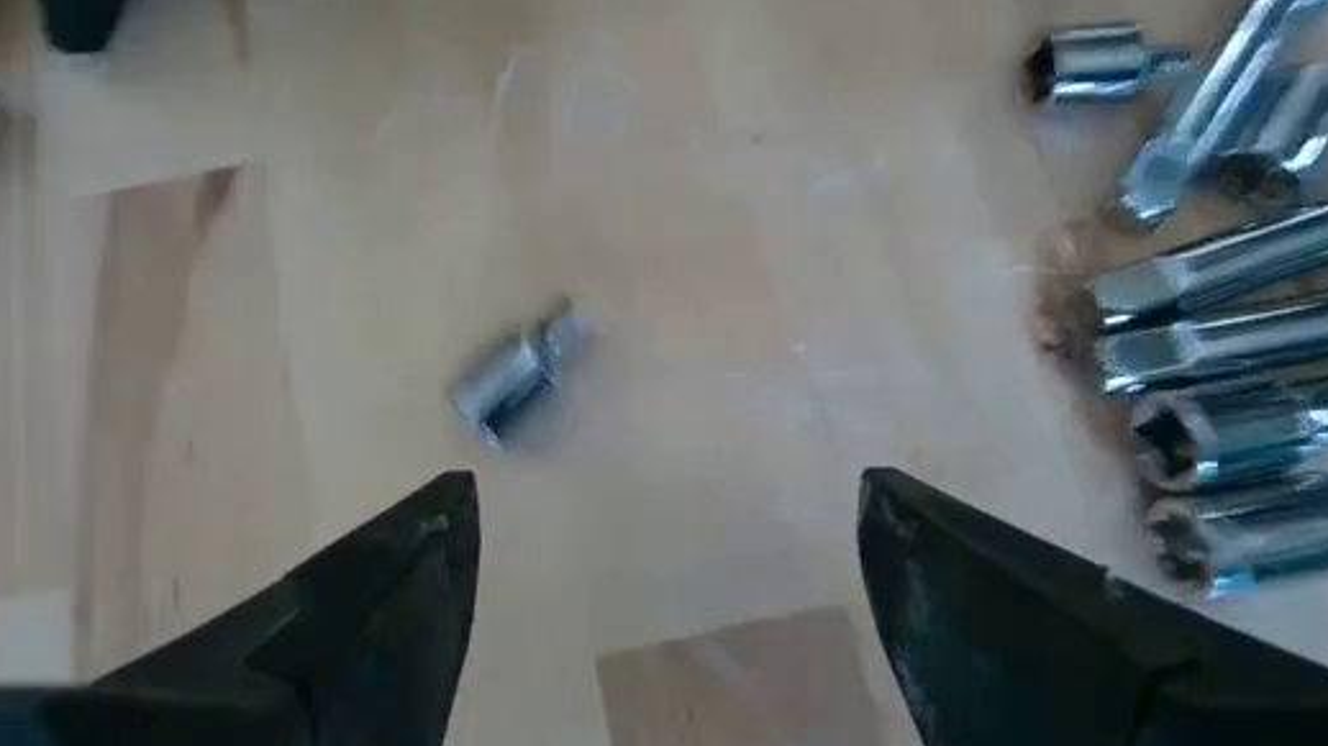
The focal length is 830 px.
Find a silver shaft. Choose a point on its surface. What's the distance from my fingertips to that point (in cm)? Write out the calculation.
Where the fingertips would meet: pixel (678, 509), depth ≈ 10.9 cm
Silver shaft: pixel (1244, 342), depth ≈ 13.8 cm
Forward = object depth − fingertip depth = 13.8 − 10.9 = 2.9 cm
Right of the fingertips ≈ 9.8 cm
Down from the fingertips ≈ -2.3 cm
Total distance = √(forward² + right² + down²) = √(2.9² + 9.8² + (-2.3)²) = 10.5 cm
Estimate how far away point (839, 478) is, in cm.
14.5
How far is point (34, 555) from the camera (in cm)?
14.7
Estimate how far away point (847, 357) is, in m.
0.149
